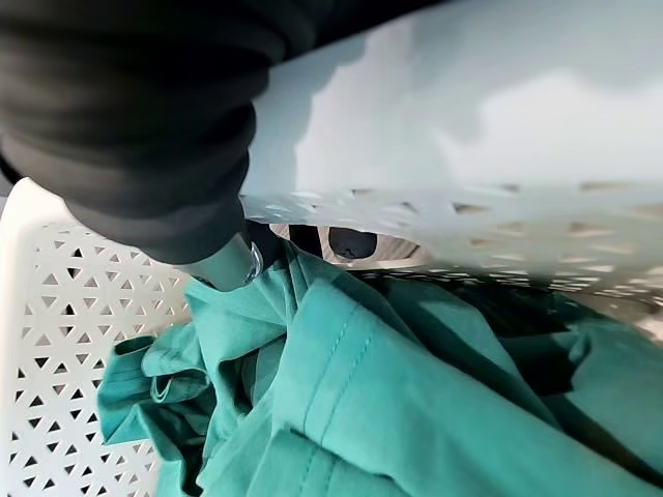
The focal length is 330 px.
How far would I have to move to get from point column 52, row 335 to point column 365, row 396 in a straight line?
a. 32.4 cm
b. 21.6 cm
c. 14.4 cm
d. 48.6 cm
c

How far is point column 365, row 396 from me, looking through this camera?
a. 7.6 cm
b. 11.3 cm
a

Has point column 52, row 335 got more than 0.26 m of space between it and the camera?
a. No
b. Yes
a

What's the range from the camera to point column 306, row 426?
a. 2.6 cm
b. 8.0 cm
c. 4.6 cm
b

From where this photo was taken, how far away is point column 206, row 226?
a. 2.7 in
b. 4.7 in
a

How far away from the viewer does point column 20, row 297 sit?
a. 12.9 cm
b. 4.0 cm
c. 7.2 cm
a

